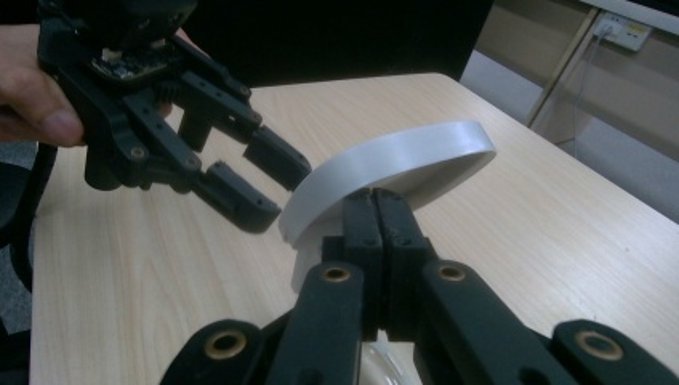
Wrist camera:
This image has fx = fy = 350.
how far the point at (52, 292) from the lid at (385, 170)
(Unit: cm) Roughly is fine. Around 24 centimeters.
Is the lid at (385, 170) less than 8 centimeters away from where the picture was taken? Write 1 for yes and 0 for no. 0
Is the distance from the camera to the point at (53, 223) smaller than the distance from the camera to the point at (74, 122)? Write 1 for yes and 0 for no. 0
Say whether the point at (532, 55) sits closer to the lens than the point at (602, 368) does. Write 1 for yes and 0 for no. 0
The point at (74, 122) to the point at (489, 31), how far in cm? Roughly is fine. Around 195 centimeters.
